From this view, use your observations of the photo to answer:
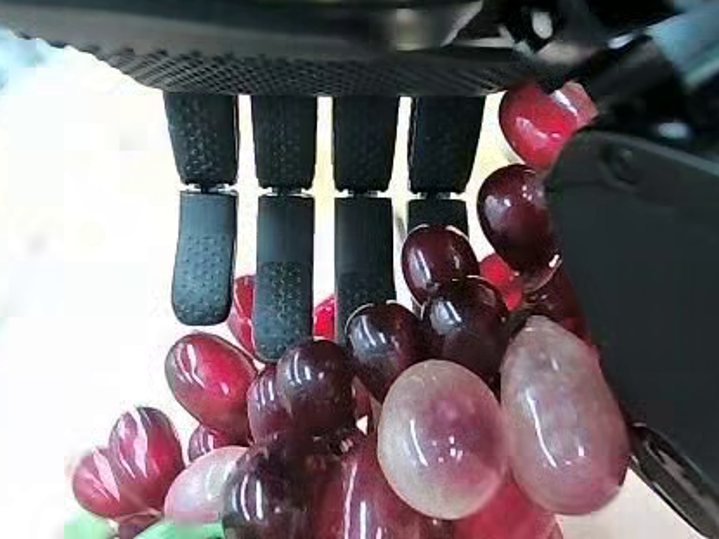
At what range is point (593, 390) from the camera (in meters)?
0.081

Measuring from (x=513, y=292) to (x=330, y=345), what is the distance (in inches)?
1.61

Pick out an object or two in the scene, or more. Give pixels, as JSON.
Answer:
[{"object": "red grapes", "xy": [373, 494]}]

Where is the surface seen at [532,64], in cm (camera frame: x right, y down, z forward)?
(2.1, -2.5, 6.7)

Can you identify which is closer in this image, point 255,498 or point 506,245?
point 255,498

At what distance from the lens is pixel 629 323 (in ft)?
0.240

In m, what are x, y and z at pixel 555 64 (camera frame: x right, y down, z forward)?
(0.023, -0.024, 0.064)

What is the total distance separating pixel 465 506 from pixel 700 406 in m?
0.033

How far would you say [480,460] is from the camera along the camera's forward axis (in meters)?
0.078

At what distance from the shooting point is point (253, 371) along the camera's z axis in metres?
0.123

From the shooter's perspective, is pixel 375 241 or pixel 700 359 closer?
pixel 700 359

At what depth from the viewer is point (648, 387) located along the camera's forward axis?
0.076m

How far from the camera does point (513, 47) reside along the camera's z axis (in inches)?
2.57

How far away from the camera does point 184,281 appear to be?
0.122 metres

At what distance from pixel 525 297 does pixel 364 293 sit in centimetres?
3.8

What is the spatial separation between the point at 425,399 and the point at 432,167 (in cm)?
6.7

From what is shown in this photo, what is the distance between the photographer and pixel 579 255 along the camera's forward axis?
7.5 cm
